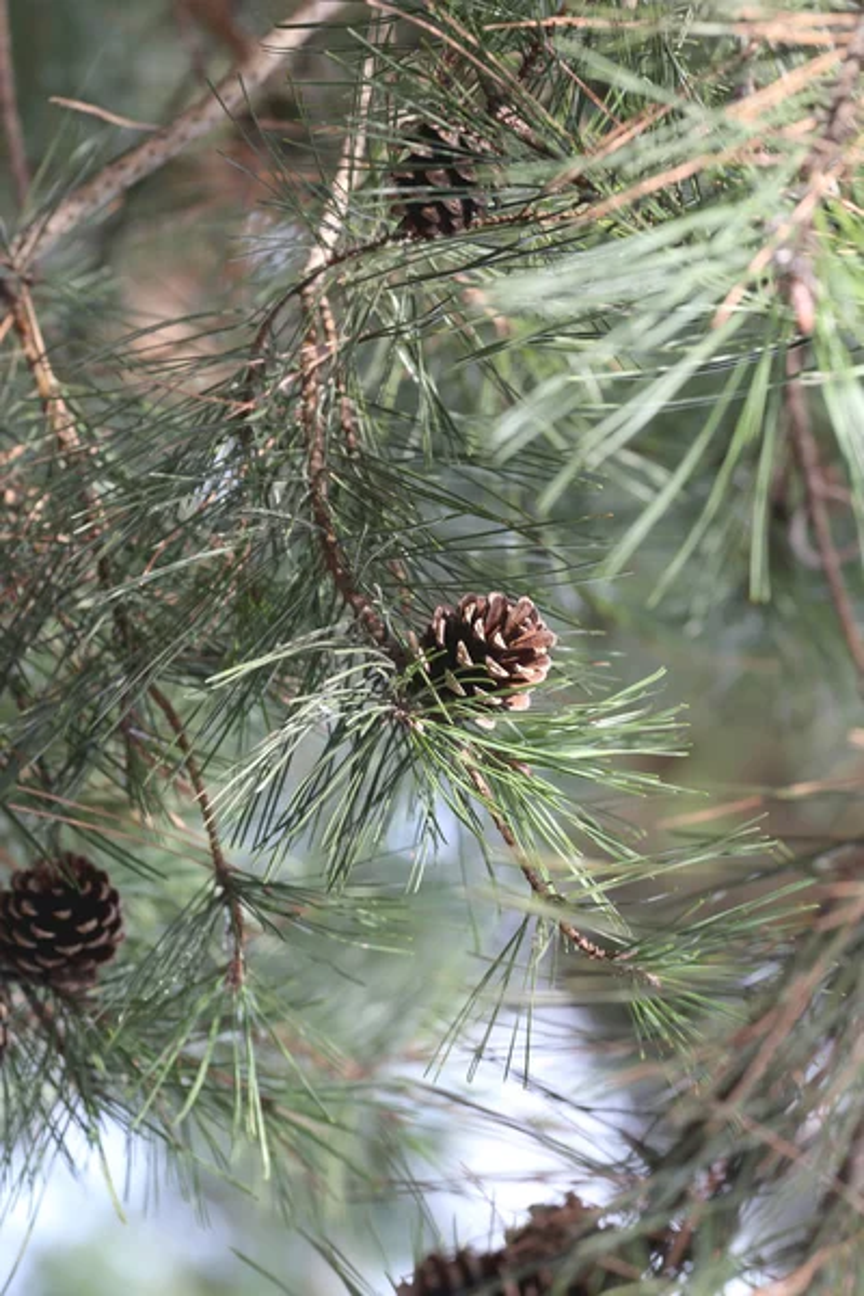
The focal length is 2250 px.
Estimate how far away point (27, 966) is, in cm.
93.1
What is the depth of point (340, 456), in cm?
84.0
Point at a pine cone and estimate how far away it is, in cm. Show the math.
Location: (487, 649)
Edges: (420, 644), (547, 653)
Span in the image = √((547 − 420)² + (653 − 644)²) = 127 px
Actual span ≈ 4.2 cm
Depth = focal length × actual span / span in the image = 2250 × 4.2 / 127 = 74.4 cm
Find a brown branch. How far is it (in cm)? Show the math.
Location: (322, 487)
Edges: (305, 292), (383, 646)
Span in the image = √((383 − 305)² + (646 − 292)²) = 362 px
Actual span ≈ 13.0 cm
Depth = focal length × actual span / span in the image = 2250 × 13.0 / 362 = 80.8 cm
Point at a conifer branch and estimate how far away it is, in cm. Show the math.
Location: (212, 839)
Edges: (156, 685), (240, 983)
Span in the image = √((240 − 156)² + (983 − 685)²) = 310 px
Actual span ≈ 11.8 cm
Depth = focal length × actual span / span in the image = 2250 × 11.8 / 310 = 85.6 cm
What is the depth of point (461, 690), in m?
0.733
